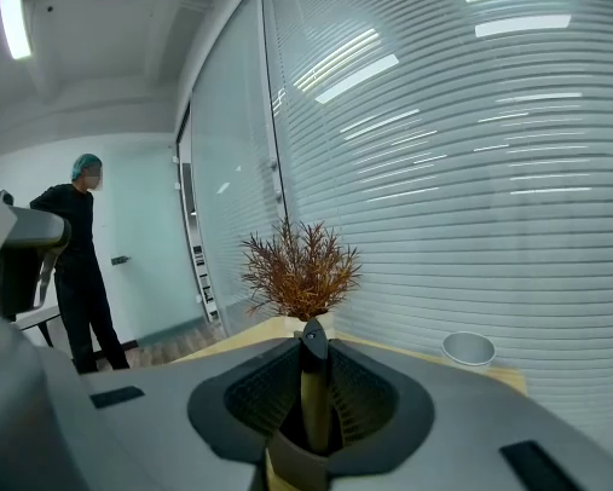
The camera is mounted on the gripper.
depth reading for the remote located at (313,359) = 9.4 centimetres
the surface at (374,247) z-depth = 36.4 centimetres
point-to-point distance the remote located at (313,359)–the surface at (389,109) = 40.3 centimetres
